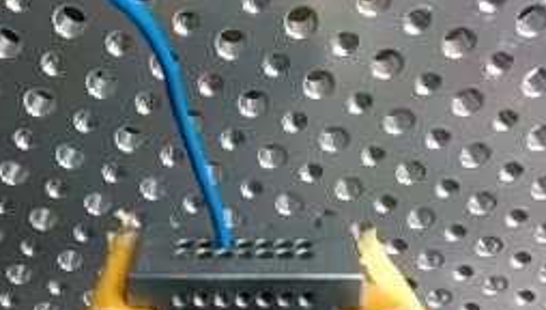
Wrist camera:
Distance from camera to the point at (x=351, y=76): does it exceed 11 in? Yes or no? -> no
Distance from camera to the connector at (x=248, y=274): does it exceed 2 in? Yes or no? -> yes
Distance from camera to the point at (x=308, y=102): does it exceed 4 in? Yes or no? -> yes
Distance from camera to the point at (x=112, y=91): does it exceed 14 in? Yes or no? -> no
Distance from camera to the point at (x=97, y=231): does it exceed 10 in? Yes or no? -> no
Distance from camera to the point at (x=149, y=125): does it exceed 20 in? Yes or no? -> no
